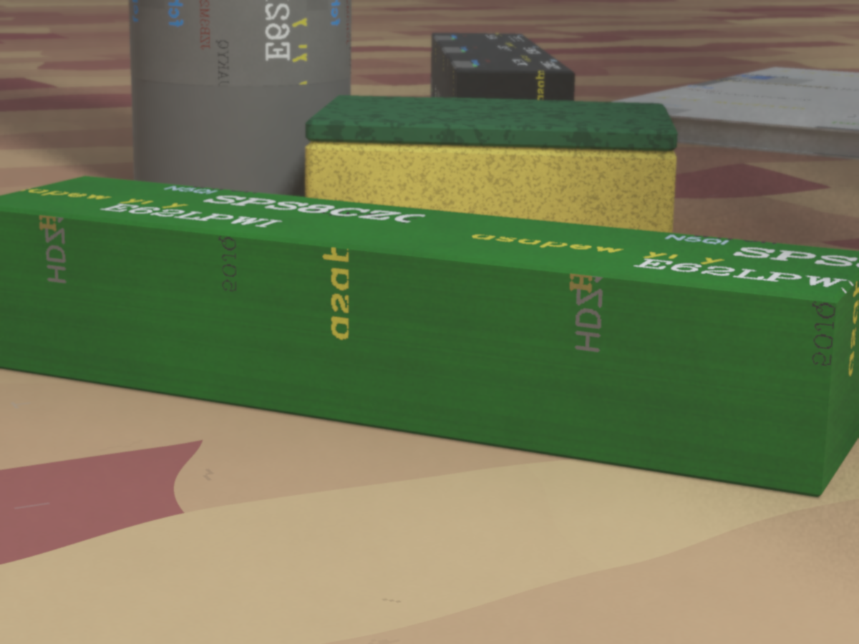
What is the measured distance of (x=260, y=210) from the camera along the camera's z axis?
0.343m

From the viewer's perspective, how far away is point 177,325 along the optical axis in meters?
0.330

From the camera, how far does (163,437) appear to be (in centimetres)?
30.9

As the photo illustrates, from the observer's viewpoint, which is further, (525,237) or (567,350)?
(525,237)

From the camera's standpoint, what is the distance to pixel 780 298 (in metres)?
0.277

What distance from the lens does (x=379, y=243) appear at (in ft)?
1.022

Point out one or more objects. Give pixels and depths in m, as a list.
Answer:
- sponge [498,157]: 0.467 m

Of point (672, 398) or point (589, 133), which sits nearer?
point (672, 398)

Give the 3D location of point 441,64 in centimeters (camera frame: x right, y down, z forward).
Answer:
(0.5, -11.1, 70.9)

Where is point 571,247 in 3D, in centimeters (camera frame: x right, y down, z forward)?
(2.7, -1.4, 31.1)

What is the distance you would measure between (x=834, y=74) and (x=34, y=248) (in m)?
0.648

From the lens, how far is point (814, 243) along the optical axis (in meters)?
0.501

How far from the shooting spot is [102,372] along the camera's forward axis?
0.340 meters

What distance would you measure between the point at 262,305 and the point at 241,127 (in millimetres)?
229

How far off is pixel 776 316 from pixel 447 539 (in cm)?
6.8

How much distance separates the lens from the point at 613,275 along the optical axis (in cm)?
28.9

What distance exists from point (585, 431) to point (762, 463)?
3.2 centimetres

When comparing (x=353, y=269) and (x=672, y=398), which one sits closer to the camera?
(x=672, y=398)
